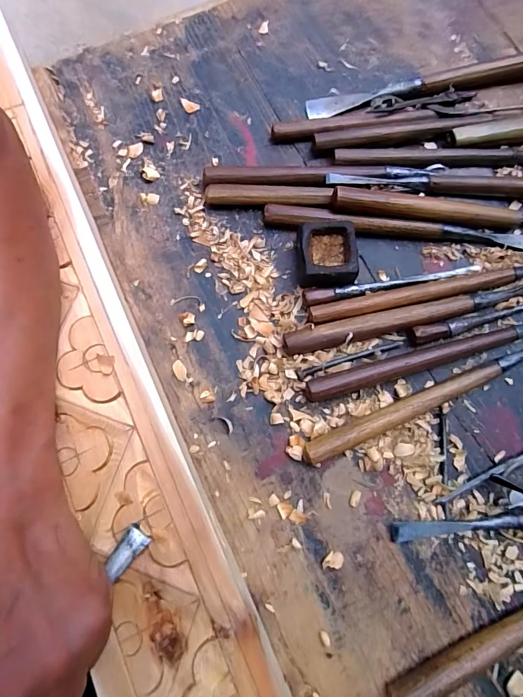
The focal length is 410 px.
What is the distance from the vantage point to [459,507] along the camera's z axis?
0.975ft

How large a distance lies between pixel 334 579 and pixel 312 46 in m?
0.467

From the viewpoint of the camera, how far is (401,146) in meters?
0.340

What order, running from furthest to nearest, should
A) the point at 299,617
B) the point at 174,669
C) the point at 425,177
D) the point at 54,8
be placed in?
1. the point at 54,8
2. the point at 425,177
3. the point at 299,617
4. the point at 174,669

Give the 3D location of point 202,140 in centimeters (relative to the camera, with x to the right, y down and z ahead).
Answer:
(-5.4, -19.3, 36.3)

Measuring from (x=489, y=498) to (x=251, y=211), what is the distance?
0.961ft

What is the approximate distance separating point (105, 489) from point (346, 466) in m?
0.166

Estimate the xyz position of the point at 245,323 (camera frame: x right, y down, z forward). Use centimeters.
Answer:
(-1.2, -2.1, 32.6)

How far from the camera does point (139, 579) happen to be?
0.269 meters

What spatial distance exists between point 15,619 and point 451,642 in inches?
10.31

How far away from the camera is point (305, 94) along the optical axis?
368mm

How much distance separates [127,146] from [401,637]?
17.31 inches

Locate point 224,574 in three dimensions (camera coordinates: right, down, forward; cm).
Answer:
(-2.2, 14.0, 26.8)

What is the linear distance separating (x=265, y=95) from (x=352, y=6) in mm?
140

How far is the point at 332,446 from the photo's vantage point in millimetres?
292

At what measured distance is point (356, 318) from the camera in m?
0.311

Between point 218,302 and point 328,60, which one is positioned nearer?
point 218,302

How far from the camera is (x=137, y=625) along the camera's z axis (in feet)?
0.867

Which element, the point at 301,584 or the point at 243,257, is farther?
the point at 243,257

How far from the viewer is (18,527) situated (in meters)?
0.238

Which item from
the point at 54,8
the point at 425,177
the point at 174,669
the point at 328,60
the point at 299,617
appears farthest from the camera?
the point at 54,8

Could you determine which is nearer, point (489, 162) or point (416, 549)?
point (416, 549)

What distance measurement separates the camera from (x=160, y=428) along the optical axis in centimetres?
28.6
